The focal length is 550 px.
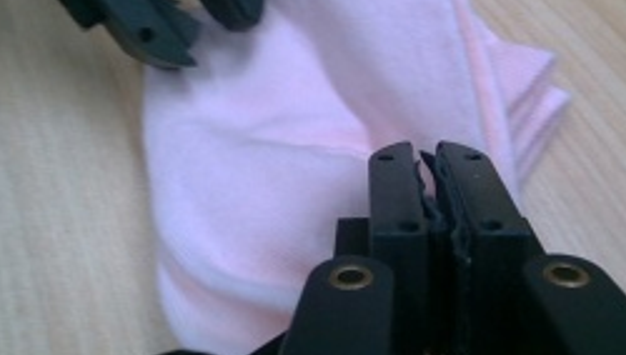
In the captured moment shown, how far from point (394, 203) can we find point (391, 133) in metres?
0.039

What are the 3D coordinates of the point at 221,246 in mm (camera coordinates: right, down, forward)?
(-16, 13, 104)

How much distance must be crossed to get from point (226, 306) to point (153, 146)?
0.118 feet

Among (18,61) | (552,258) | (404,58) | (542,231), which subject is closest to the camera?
(552,258)

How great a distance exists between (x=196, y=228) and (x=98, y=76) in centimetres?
6.3

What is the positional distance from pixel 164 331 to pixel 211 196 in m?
0.031

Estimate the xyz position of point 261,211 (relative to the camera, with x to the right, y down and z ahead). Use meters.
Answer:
(-0.009, 0.006, 0.105)

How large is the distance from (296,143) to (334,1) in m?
0.030

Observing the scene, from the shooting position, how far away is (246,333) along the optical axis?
10.3 cm

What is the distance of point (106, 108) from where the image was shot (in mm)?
141

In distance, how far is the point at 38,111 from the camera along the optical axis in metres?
0.141

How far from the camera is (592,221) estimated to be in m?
0.126

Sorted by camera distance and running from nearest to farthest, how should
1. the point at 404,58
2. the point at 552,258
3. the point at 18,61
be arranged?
the point at 552,258
the point at 404,58
the point at 18,61

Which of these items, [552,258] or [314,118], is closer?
[552,258]

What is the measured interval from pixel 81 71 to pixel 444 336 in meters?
0.117

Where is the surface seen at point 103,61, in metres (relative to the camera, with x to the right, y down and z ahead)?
(-0.054, -0.030, 0.147)

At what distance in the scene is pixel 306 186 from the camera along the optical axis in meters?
0.106

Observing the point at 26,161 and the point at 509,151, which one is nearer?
the point at 509,151

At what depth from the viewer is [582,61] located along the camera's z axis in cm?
14.6

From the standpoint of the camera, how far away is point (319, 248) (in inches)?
4.07

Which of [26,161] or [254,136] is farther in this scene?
[26,161]

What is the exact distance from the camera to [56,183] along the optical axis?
133mm

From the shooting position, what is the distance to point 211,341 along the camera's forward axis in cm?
10.3
